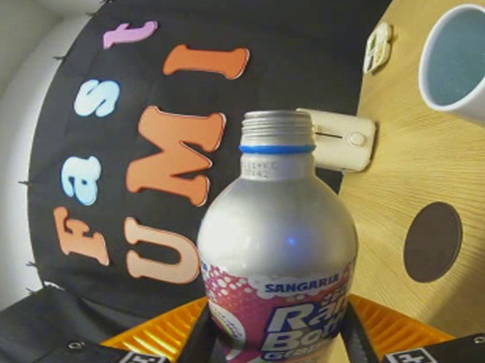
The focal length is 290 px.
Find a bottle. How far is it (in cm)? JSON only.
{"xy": [279, 240], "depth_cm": 9.3}
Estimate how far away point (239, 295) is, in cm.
9.8
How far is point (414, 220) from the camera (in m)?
0.30
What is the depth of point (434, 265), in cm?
24.1
